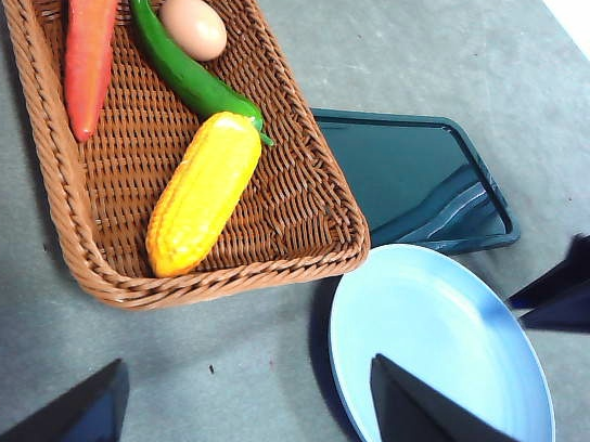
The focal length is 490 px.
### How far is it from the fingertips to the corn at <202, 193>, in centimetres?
19 cm

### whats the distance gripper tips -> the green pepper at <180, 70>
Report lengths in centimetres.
31 cm

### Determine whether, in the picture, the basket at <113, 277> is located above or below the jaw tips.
above

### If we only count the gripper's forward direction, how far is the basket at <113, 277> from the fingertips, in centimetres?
11 cm

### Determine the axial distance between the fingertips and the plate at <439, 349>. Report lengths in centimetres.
24 cm

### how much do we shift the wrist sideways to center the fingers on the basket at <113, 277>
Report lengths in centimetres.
left: 7 cm

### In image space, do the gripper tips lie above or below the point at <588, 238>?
below

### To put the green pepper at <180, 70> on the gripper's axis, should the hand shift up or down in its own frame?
up

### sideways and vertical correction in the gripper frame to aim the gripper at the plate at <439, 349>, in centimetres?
right: 15 cm, down: 14 cm

